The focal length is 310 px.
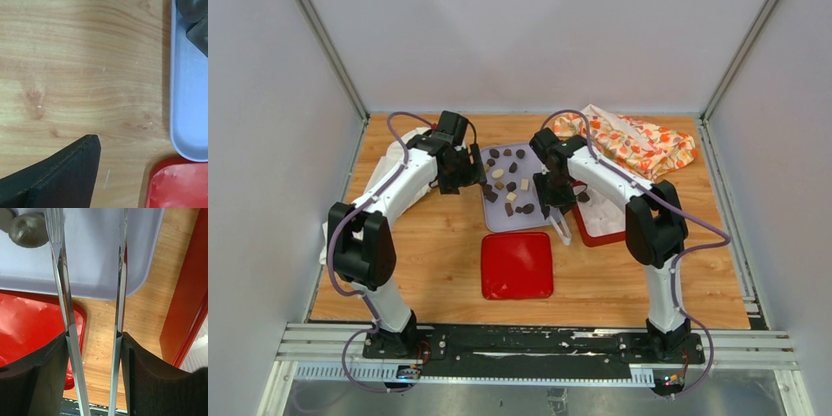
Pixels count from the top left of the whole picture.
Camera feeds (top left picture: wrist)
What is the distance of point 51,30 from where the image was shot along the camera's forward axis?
23.5cm

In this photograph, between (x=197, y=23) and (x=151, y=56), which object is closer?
(x=197, y=23)

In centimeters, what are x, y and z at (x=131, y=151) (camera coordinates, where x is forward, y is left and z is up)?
(28.1, -2.6, -4.2)

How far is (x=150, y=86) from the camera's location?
10.04 inches

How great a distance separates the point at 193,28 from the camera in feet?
0.708

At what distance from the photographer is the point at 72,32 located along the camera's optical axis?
236 millimetres

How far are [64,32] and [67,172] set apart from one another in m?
0.149

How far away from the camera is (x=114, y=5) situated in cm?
22.7

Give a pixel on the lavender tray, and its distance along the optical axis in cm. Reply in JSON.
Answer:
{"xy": [205, 118], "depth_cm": 26.6}

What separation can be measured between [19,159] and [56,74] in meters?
0.083

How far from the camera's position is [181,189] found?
0.980 feet

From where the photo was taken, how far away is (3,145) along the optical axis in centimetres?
27.4

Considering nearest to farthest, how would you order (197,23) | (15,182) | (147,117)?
(15,182), (197,23), (147,117)

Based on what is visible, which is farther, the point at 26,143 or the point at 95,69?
the point at 26,143

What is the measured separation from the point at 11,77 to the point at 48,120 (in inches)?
1.76

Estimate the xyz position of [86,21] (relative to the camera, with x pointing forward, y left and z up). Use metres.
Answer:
(0.233, 0.012, 0.060)

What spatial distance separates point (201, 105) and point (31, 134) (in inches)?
5.69

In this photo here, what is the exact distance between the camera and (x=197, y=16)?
21.0cm
